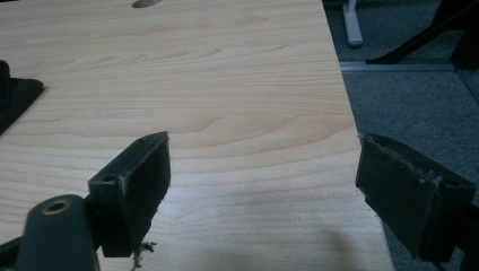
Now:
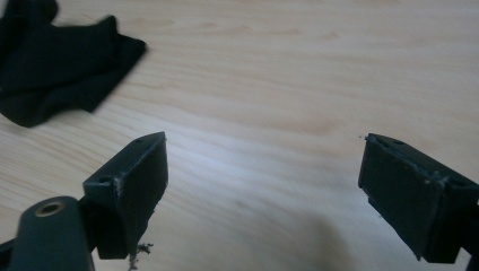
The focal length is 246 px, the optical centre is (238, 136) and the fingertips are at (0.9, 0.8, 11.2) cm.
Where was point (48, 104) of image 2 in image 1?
out of view
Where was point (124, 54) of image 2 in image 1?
[14, 95]
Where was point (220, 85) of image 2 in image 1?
[115, 107]
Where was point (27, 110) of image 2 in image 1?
out of view
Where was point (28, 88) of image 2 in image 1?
out of view
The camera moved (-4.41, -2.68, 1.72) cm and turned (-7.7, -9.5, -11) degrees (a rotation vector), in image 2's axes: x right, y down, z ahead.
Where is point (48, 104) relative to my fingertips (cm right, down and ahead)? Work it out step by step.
In image 1: out of view, so can't triangulate
Depth ≈ 19.4 cm
Right of the camera ≈ -15.2 cm
Down from the camera ≈ -2.5 cm
From the fingertips = (right, down, depth) - fingertips = (-15.2, -2.5, 19.4) - (0.9, 0.8, 11.2) = (-16.1, -3.3, 8.2) cm
If I closed now, would that point be between the fingertips? no
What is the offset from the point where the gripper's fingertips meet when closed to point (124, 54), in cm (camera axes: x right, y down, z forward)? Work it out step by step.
In image 1: (14, 95)
Lens distortion: small
With the camera's turn undone = (14, 95) rotated by (7.7, 9.5, 11) degrees = (86, 32)
Shift in x = 86 - 124 = -38 px
Pixels from centre = 86 - 238 = -152 px
Depth = (focal length · move right - pixels from centre · move ahead) / shift = (246 · (-4.41) - (-152) · 1.72) / (-38) = (-1084.86 - (-261.44)) / (-38) = -823.42 / (-38) = 21.7 cm
Right of the camera = (x - centre x) · depth / focal length = (124 - 238) · 21.7 / 246 = -10.1 cm
Down from the camera = (y - centre y) · depth / focal length = (54 - 136) · 21.7 / 246 = -7.2 cm
From the fingertips = (right, down, depth) - fingertips = (-10.1, -7.2, 21.7) - (0.9, 0.8, 11.2) = (-11.0, -8.0, 10.5) cm
If I closed now, would that point be between the fingertips? no
